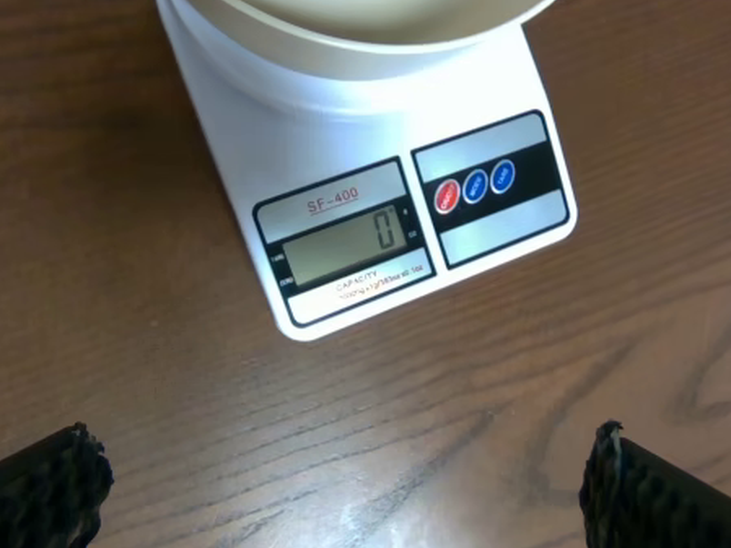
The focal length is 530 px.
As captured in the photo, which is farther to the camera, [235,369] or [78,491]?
[235,369]

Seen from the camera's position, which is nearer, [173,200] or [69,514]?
[69,514]

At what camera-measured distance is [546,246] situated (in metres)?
0.266

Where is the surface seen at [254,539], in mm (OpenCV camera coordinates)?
(-49, 116, 228)

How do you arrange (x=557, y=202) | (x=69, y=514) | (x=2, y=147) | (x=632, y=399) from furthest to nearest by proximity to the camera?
1. (x=632, y=399)
2. (x=557, y=202)
3. (x=2, y=147)
4. (x=69, y=514)

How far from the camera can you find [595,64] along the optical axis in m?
0.279

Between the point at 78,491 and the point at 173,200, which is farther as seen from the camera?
the point at 173,200

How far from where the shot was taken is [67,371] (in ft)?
0.704

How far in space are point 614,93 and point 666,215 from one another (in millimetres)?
70

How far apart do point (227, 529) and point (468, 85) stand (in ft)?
0.730

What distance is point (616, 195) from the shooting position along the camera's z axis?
0.277 m

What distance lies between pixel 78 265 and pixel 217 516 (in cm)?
12.2

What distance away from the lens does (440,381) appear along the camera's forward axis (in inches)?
9.86

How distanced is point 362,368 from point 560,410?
10.3 centimetres

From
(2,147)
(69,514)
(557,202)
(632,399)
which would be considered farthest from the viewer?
(632,399)

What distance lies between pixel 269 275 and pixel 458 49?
11.3 centimetres

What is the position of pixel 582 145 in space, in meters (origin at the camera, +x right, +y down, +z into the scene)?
(0.111, -0.066, 0.275)

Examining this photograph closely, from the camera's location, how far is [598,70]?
0.917 feet

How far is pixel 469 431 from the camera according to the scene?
9.94 inches

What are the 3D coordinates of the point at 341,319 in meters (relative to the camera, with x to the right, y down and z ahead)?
(-0.011, 0.020, 0.227)

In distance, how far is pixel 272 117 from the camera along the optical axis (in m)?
0.216

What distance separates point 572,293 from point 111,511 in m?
0.234

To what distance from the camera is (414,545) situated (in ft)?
0.801
